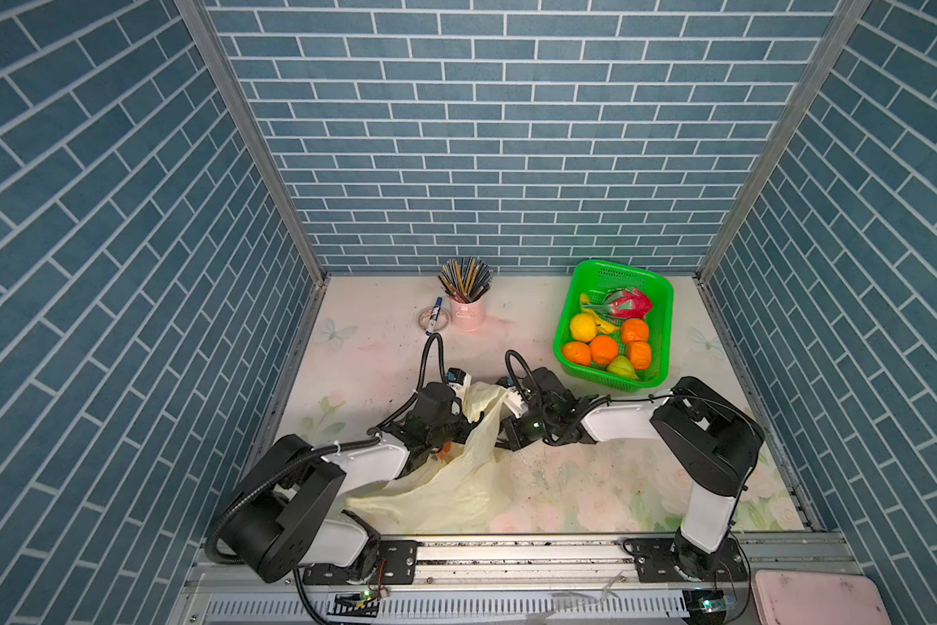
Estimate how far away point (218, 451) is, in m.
0.815
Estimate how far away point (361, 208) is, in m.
1.092
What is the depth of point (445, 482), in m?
0.688
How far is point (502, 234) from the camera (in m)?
1.155
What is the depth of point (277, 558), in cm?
41.4
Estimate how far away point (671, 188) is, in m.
1.048
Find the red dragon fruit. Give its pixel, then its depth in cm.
(624, 303), 106.5 cm
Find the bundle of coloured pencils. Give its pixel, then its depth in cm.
(466, 280), 105.6 cm
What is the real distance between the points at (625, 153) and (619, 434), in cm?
67.4
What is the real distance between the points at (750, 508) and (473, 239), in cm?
91.2
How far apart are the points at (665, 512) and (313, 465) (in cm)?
68.9
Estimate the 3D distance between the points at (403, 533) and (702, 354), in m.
0.848
